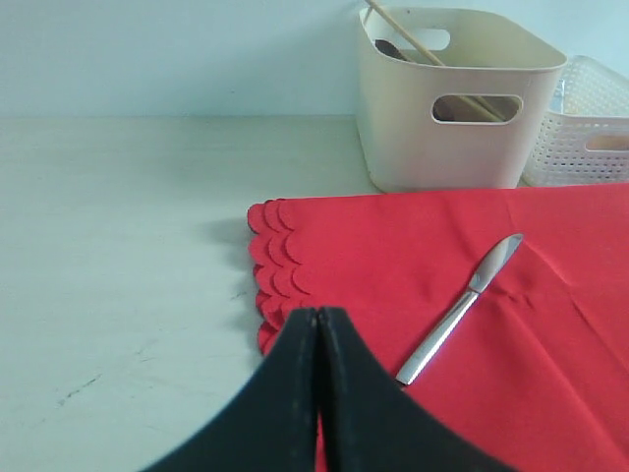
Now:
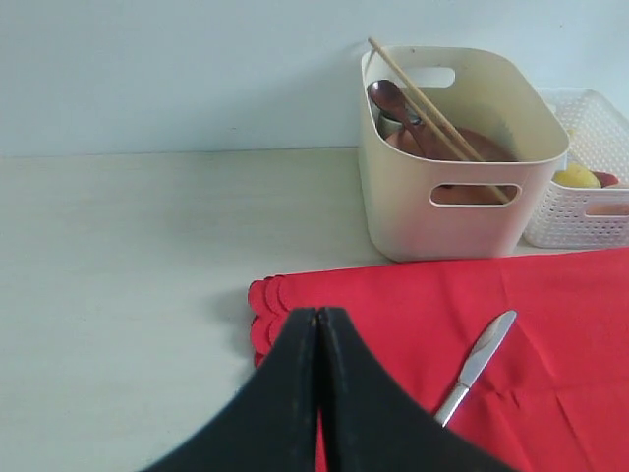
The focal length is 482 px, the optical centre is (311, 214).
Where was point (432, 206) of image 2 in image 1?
[434, 123]
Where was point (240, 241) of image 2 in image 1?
[238, 182]
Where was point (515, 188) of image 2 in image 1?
[517, 100]
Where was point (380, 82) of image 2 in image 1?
[378, 41]
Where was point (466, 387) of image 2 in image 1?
[476, 293]
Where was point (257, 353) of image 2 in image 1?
[257, 265]
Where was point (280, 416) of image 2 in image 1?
on the gripper
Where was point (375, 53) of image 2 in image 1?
[373, 10]
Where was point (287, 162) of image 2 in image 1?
[285, 126]
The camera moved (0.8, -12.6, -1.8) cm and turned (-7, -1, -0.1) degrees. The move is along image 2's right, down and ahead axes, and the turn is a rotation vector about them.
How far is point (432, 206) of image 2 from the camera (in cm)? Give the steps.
In image 1: (434, 123)
Lens distortion: small
With the camera's turn undone = (434, 123) rotated by (7, 1, 0.1) degrees = (447, 60)
Disparity in y = 60 − 206 = -146 px
Pixels from centre = 60 − 214 = -154 px
Depth = (focal length × move down − pixels from centre × move ahead) / disparity = (482 × (-12.6) − (-154) × (-1.8)) / (-146) = (-6073.2 − 277.2) / (-146) = -6350.4 / (-146) = 43.5 cm
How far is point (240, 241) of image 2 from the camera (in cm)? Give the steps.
In image 1: (238, 182)
Lens distortion: small
With the camera's turn undone = (238, 182) rotated by (7, 1, 0.1) degrees = (246, 122)
Disparity in y = 122 − 241 = -119 px
Pixels from centre = 122 − 214 = -92 px
Depth = (focal length × move down − pixels from centre × move ahead) / disparity = (482 × (-12.6) − (-92) × (-1.8)) / (-119) = (-6073.2 − 165.6) / (-119) = -6238.8 / (-119) = 52.4 cm
